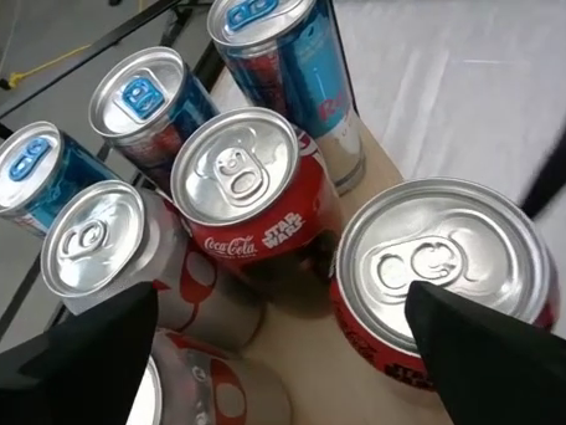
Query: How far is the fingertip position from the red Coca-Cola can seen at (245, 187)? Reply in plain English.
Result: Approximately 0.050 m.
